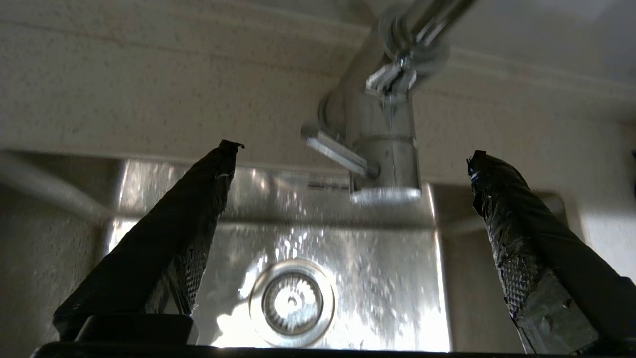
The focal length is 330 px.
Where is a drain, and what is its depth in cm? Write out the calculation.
Pixel: (292, 304)
Edges: (250, 302), (334, 302)
Span in the image = 334 - 250 = 84 px
Actual span ~ 11.4 cm
Depth = focal length * actual span / span in the image = 330 * 11.4 / 84 = 44.8 cm
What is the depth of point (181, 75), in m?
0.238
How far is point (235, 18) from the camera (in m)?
0.223
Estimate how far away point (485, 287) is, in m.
0.428
